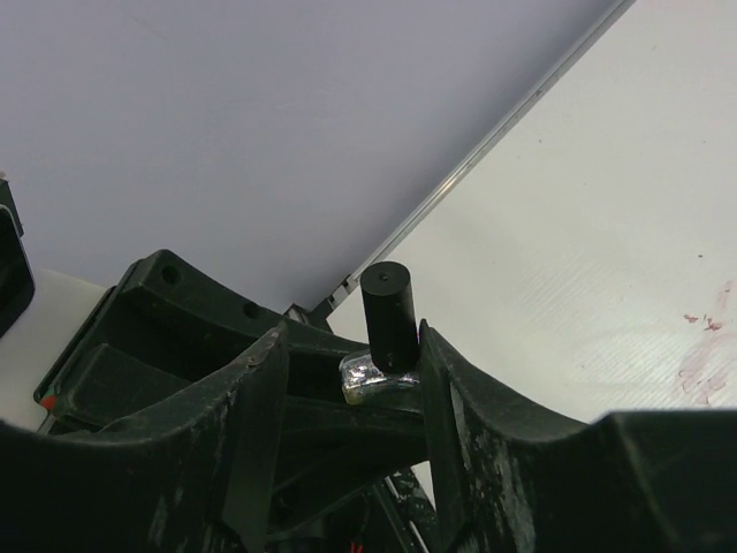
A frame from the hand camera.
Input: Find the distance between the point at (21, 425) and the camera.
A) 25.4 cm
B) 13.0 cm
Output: B
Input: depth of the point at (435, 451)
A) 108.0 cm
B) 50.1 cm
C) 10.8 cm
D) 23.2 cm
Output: C
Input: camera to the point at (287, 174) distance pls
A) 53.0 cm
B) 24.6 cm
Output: A
